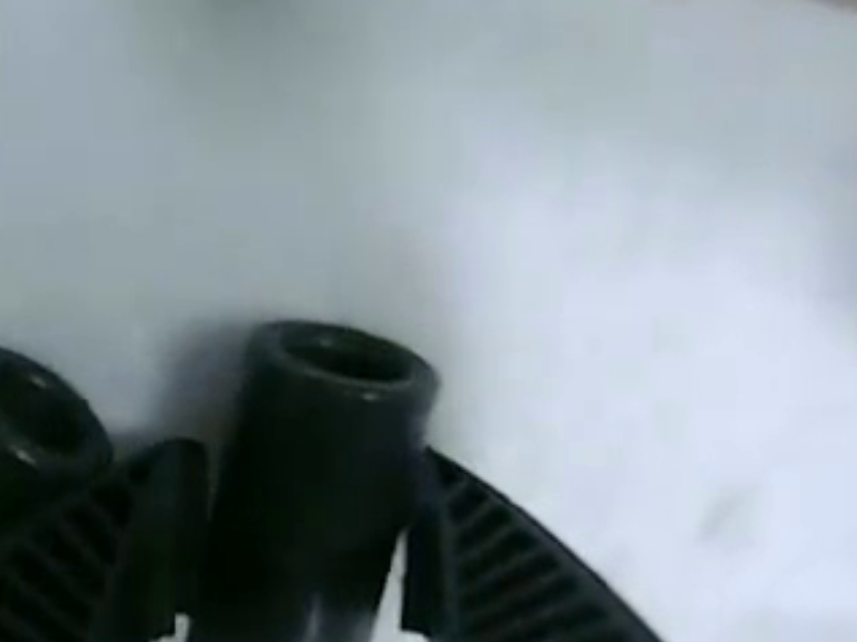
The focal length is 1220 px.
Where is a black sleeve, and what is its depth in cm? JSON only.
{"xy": [319, 411], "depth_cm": 10.4}
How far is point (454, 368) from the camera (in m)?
0.115
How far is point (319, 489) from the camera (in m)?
0.107
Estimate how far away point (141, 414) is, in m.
0.120
